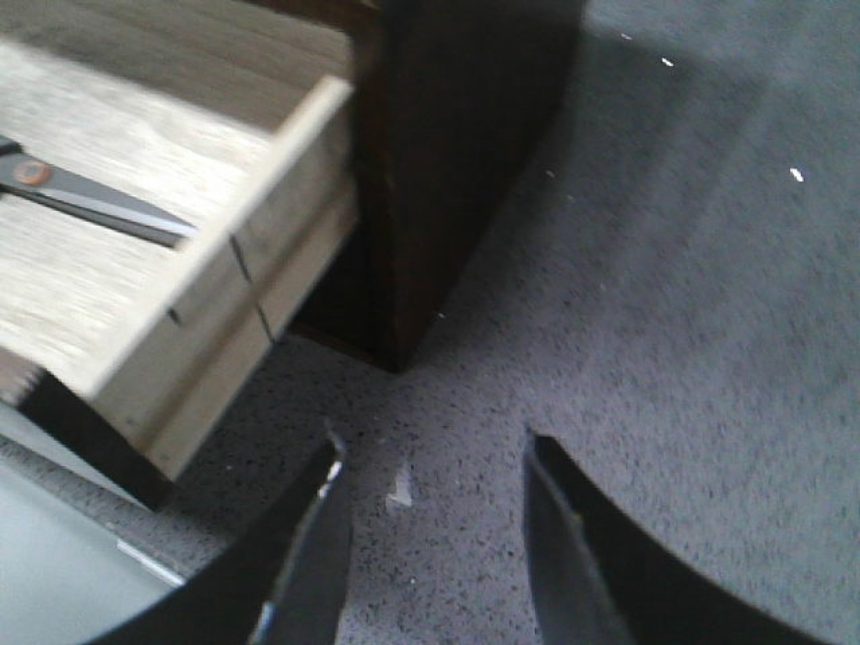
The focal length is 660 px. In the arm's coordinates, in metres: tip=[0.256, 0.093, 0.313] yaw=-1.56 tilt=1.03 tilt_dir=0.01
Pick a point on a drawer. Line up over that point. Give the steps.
Drawer: pixel (204, 108)
Where the gripper would land: below the image
Gap right in the image ≈ -0.095 m
Gap up in the image ≈ 0.198 m
Image right, in the arm's axes = (cos(yaw), sin(yaw)) = (cos(-1.56), sin(-1.56)) = (0.011, -1.000)
Image up, in the arm's axes = (-sin(yaw), cos(yaw)) = (1.000, 0.011)
Move = gap right * image right + gap up * image up = -0.095 * (0.011, -1.000) + 0.198 * (1.000, 0.011) = (0.197, 0.097) m
New position = tip + move = (0.256, 0.093) + (0.197, 0.097) = (0.453, 0.190) m
Distance to move = sqrt(0.197^2 + 0.097^2) = 0.220 m
Lined up already (within 0.02 m)? 0.220 >= 0.02, so no
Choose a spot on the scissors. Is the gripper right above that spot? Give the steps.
Scissors: pixel (28, 178)
Where the gripper would land: below the image
Gap right in the image ≈ -0.150 m
Gap up in the image ≈ 0.151 m
Image right, in the arm's axes = (cos(yaw), sin(yaw)) = (cos(-1.56), sin(-1.56)) = (0.011, -1.000)
Image up, in the arm's axes = (-sin(yaw), cos(yaw)) = (1.000, 0.011)
Move = gap right * image right + gap up * image up = -0.150 * (0.011, -1.000) + 0.151 * (1.000, 0.011) = (0.149, 0.152) m
New position = tip + move = (0.256, 0.093) + (0.149, 0.152) = (0.405, 0.245) m
Distance to move = sqrt(0.149^2 + 0.152^2) = 0.213 m
Lined up (within 0.02 m)? 0.213 >= 0.02, so no
